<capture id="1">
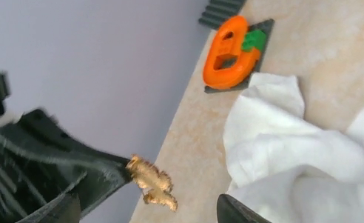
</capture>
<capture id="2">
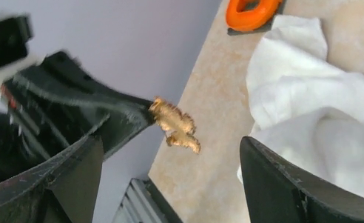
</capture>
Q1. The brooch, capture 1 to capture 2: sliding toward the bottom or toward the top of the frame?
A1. Toward the top.

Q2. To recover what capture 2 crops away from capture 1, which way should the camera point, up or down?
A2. Up.

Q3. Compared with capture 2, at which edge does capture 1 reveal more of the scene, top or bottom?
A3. Top.

